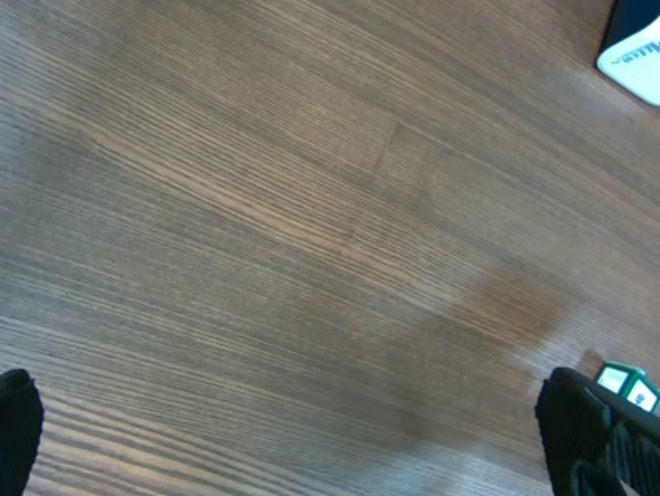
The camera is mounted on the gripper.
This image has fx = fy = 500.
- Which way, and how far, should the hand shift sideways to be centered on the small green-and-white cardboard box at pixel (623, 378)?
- right: 9.5 inches
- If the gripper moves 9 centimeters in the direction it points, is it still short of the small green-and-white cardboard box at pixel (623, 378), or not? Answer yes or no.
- yes
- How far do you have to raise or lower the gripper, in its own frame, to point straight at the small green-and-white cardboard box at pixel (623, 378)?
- down: 7.5 inches
